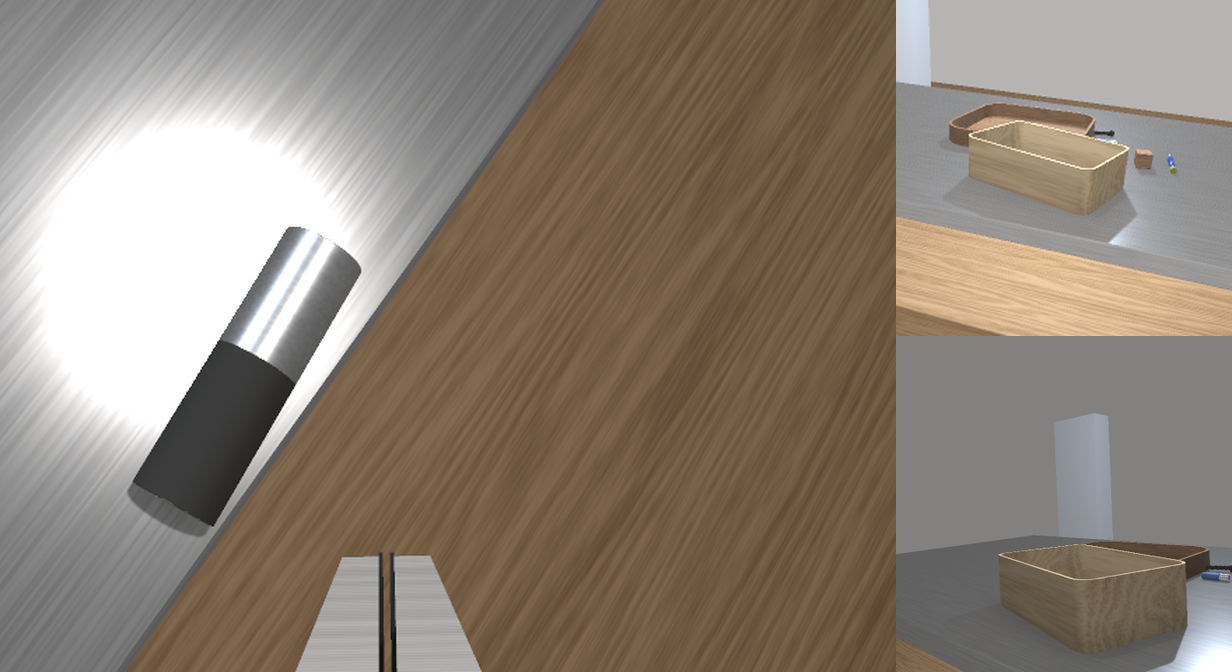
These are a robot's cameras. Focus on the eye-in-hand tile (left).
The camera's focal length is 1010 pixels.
(1) Estimate the camera's range to the battery at x=250, y=375. No need to be exact. Write numbers in words.
Solution: Twenty-three centimetres
(2) which one is more distant the point at x=458, y=156 or the point at x=807, y=63
Solution: The point at x=807, y=63
(3) Order the point at x=114, y=137 and the point at x=890, y=525 by distance to the camera: which is closest?
Solution: The point at x=114, y=137
(4) I'd like to know which is nearer the camera: the point at x=182, y=130 or the point at x=825, y=392.
Solution: The point at x=182, y=130
